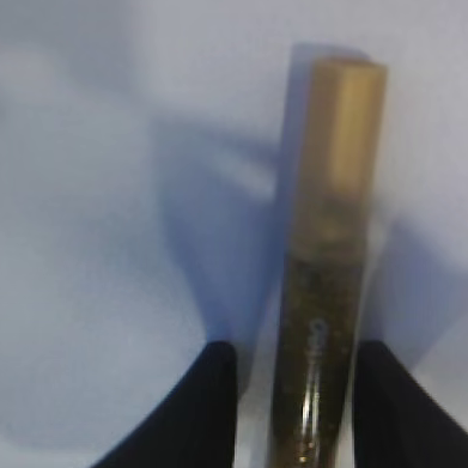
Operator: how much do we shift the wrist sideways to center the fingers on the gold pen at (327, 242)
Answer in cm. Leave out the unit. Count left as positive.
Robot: -0.5
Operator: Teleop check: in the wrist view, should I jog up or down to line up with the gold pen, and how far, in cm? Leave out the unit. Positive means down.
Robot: -3.6
